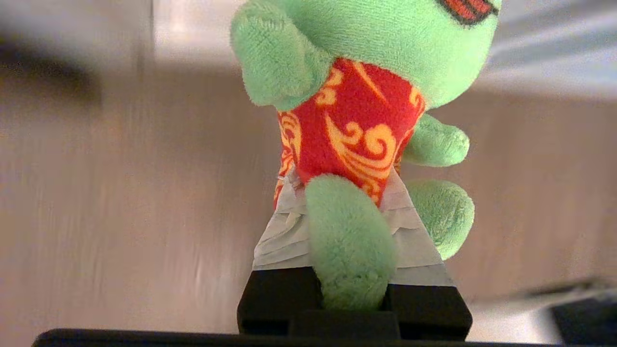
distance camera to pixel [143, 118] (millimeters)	683
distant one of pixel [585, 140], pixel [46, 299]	pixel [585, 140]
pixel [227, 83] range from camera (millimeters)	730
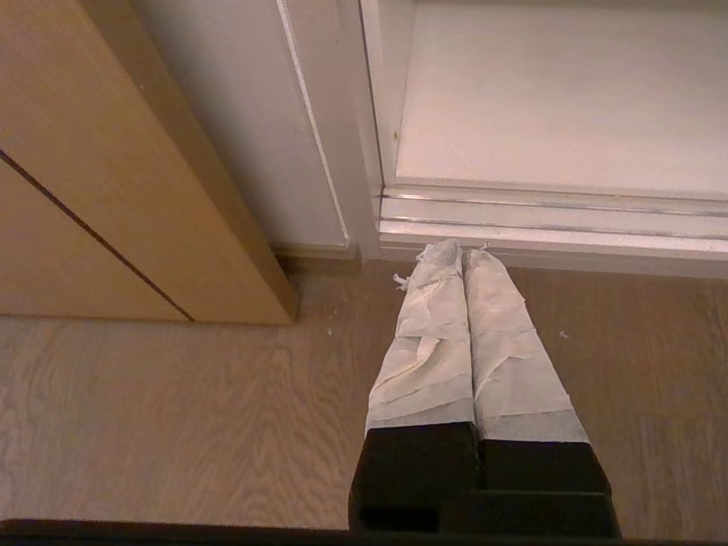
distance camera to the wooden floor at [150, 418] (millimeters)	737
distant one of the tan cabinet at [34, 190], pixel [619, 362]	pixel [619, 362]
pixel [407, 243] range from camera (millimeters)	769
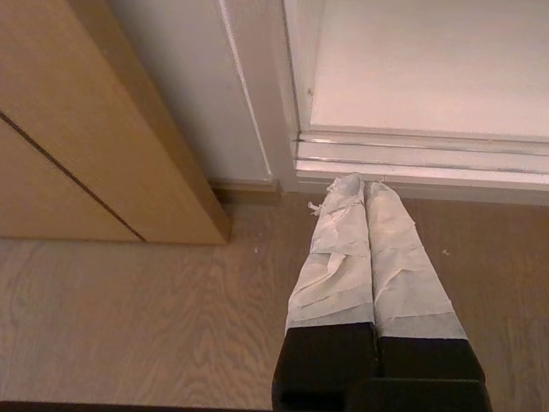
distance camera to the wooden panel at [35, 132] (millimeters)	476
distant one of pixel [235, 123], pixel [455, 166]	pixel [455, 166]
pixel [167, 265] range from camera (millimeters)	780
